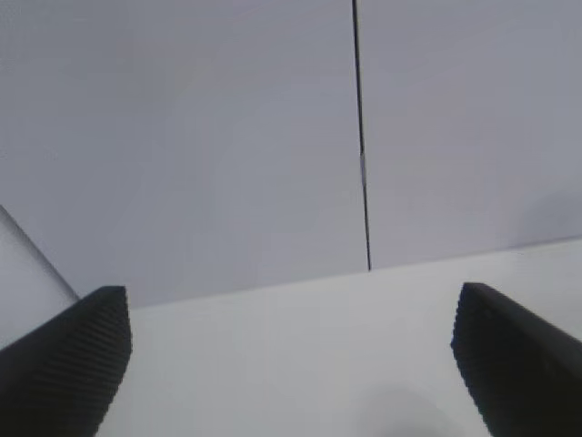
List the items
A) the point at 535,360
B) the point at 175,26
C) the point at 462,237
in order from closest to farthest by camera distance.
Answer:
the point at 535,360, the point at 175,26, the point at 462,237

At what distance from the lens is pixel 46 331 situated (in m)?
0.093

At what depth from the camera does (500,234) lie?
607 mm

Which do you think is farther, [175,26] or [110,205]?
[110,205]

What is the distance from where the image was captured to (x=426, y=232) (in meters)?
0.593

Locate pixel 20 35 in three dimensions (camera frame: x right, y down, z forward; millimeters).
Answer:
(-221, -136, 379)

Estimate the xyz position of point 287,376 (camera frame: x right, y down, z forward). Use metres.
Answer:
(-0.011, 0.208, 0.573)

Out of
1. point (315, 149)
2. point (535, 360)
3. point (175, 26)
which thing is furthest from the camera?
point (315, 149)

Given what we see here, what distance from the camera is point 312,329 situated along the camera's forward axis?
0.617 m

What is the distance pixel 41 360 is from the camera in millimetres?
84

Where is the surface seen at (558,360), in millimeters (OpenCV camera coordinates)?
(46, 27, 83)

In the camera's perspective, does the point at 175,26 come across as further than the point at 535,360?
Yes

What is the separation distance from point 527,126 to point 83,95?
1.425 feet

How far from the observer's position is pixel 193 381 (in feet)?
1.928

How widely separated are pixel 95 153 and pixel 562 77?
0.456 metres

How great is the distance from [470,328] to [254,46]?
0.338 m

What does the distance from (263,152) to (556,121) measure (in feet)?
0.998

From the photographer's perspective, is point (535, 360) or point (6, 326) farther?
point (6, 326)

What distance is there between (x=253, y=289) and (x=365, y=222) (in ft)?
0.624

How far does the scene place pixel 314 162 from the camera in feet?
1.637

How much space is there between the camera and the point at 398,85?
0.439 m

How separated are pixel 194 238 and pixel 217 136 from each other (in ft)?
0.512

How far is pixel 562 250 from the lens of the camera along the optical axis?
619 millimetres
